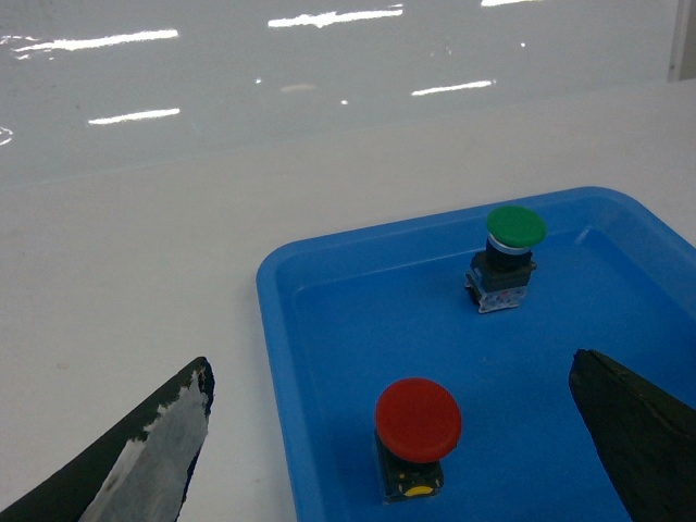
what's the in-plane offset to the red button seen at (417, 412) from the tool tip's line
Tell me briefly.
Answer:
Move 1.7 cm to the right and 8.0 cm down.
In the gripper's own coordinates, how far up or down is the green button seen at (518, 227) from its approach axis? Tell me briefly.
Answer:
You'd move 4.7 cm down.
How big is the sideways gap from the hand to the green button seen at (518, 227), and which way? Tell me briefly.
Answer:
Maybe 9.3 cm to the right.
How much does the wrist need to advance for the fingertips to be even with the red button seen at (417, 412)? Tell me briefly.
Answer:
That'd be 6.0 cm.
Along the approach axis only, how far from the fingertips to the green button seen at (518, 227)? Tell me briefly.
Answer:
18.0 cm along the approach axis.
